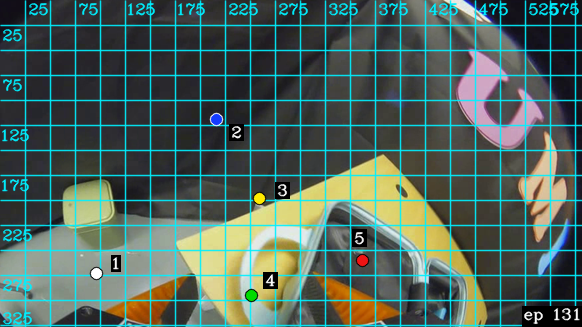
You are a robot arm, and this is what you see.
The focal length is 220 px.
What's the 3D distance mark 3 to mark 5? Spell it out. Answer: eighty-three centimetres
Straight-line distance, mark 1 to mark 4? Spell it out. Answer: ninety-two centimetres
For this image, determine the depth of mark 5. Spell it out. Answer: twenty-six centimetres
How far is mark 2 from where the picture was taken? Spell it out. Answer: sixty-two centimetres
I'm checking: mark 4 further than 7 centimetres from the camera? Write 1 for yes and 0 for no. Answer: 1
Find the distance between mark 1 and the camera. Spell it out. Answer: forty-nine centimetres
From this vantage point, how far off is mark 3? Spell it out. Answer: one hundred four centimetres
